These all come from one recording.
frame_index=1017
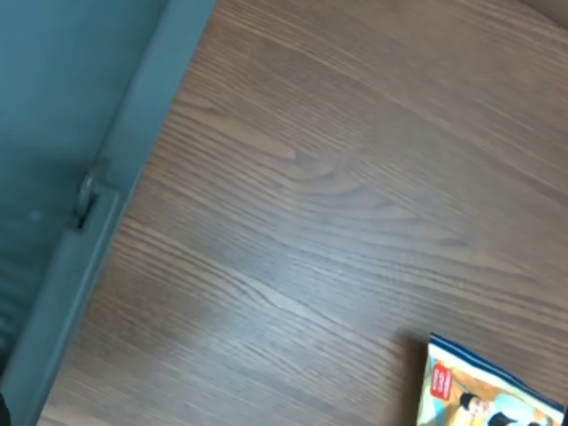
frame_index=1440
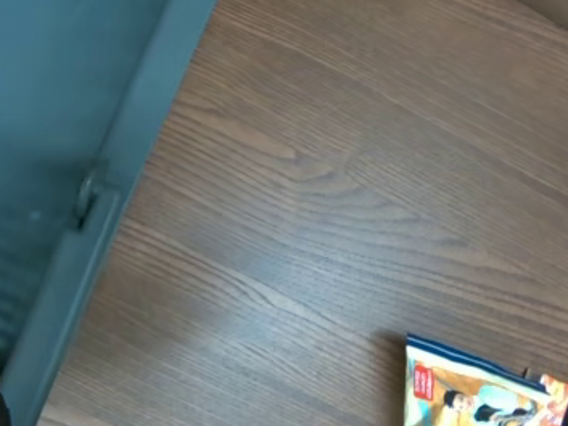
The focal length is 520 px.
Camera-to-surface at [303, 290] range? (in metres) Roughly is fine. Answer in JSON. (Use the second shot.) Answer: {"estimate_m": 0.47}
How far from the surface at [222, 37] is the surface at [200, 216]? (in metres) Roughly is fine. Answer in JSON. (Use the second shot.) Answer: {"estimate_m": 0.17}
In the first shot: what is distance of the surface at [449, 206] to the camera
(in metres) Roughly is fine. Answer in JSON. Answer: {"estimate_m": 0.51}
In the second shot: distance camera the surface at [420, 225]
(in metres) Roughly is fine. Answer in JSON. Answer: {"estimate_m": 0.50}
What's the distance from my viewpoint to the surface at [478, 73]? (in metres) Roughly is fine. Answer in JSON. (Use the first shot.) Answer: {"estimate_m": 0.53}
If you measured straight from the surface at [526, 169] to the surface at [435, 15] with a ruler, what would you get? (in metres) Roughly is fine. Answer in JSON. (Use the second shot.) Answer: {"estimate_m": 0.18}
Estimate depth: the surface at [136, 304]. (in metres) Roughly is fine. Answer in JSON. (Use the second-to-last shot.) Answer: {"estimate_m": 0.44}
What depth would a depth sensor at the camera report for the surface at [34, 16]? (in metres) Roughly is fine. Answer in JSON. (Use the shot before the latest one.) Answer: {"estimate_m": 0.42}
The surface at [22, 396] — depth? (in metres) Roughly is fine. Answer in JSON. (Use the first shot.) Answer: {"estimate_m": 0.16}
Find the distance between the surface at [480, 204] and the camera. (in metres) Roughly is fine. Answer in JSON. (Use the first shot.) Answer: {"estimate_m": 0.51}
